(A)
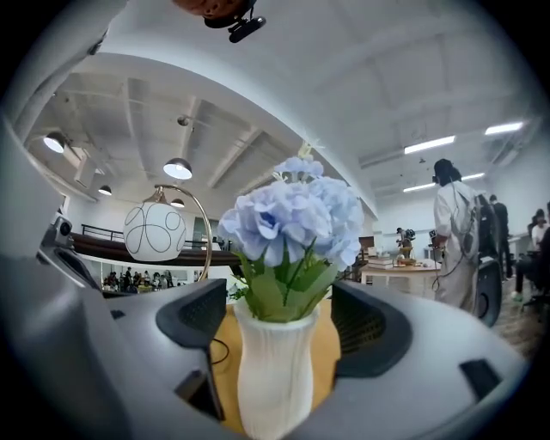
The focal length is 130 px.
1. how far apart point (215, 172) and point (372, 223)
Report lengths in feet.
21.4 feet
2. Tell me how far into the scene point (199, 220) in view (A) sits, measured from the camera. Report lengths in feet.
18.3 feet
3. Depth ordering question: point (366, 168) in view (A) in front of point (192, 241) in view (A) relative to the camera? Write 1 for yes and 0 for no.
1
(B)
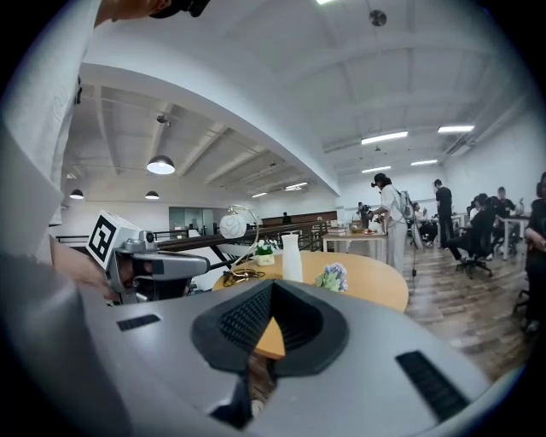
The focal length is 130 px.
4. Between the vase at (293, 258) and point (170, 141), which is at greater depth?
point (170, 141)
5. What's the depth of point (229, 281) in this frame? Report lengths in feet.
2.0 feet
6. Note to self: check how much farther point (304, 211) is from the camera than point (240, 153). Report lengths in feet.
7.2 feet
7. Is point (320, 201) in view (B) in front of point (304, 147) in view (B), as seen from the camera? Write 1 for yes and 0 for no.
0
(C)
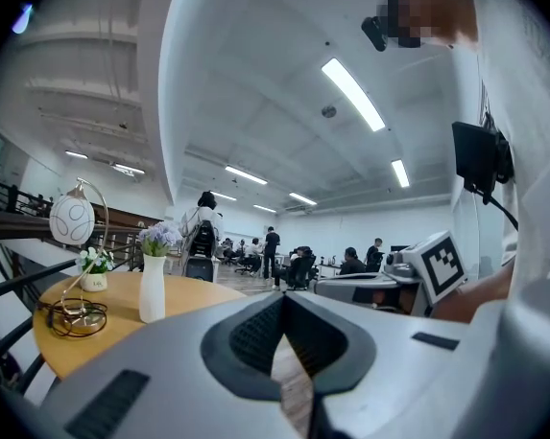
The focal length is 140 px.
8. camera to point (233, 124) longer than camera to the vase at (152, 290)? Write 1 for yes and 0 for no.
1
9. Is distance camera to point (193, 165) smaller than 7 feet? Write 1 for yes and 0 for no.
0
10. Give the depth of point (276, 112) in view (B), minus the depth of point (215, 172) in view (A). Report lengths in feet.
-9.2 feet
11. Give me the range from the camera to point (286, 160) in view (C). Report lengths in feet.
12.5 feet
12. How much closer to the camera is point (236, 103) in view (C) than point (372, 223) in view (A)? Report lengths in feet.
7.8 feet
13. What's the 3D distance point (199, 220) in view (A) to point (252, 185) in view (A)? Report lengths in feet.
9.8 feet
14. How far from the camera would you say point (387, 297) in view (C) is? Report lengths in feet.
0.5 feet
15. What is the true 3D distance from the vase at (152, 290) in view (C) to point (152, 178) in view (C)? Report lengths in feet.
21.0 feet
